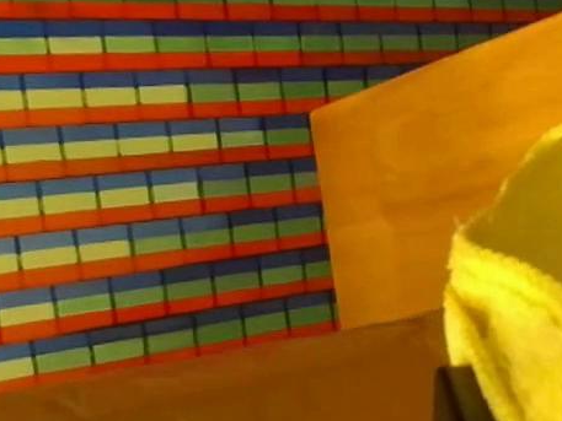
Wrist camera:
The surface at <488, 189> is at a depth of 40.1 cm.
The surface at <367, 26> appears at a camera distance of 86.8 cm.
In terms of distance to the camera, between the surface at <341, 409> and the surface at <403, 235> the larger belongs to the surface at <403, 235>.
